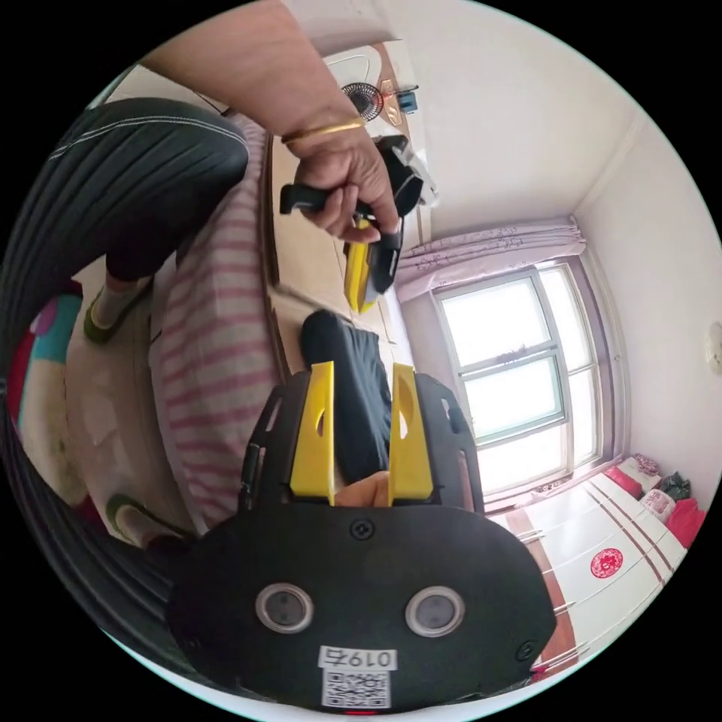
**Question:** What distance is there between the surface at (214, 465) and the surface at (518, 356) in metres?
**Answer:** Approximately 3.13 meters

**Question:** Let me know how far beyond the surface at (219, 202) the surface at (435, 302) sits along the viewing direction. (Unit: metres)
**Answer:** Approximately 2.20 meters

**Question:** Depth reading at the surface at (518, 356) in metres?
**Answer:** Approximately 2.34 meters

